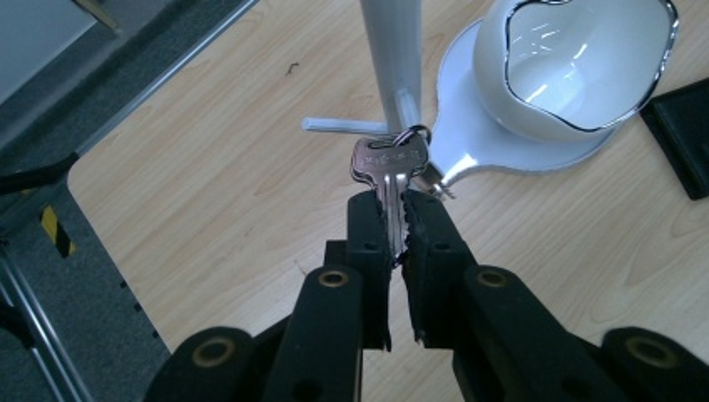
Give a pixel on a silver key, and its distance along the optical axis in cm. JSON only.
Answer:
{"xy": [388, 159], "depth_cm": 12.9}

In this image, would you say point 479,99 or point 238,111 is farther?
point 238,111

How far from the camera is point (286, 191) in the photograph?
14.27 inches

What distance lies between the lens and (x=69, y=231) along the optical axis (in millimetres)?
1109

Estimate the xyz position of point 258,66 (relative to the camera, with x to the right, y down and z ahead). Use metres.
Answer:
(-0.107, -0.149, 0.400)

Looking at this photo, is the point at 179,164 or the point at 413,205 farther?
the point at 179,164

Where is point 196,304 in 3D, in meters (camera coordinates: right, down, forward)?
(-0.154, 0.100, 0.352)

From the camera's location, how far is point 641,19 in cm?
27.1

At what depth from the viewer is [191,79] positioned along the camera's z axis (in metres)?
0.41

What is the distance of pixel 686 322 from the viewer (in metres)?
0.28

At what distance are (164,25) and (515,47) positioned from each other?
1234mm

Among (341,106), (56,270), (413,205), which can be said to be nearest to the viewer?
(413,205)

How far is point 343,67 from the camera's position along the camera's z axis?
38.2cm

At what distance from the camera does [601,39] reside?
1.003 feet

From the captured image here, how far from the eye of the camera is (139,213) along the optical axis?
0.38 m

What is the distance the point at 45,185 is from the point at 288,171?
1196mm

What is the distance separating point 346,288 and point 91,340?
1272 mm

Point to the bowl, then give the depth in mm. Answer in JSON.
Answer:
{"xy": [577, 57], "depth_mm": 323}

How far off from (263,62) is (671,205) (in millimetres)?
412
